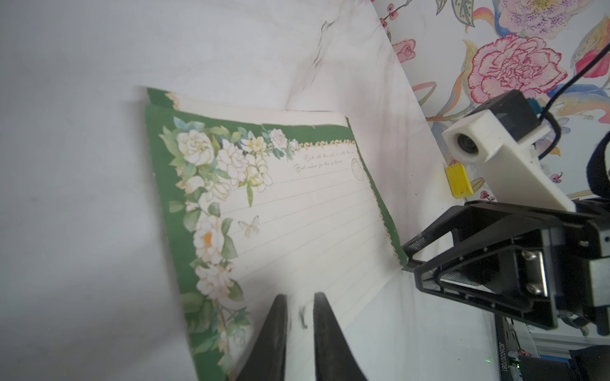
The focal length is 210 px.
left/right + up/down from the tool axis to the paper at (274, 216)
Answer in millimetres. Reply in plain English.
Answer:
That's 15 millimeters to the left and 23 millimeters up.
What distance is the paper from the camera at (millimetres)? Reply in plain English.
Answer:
Roughly 113 millimeters.
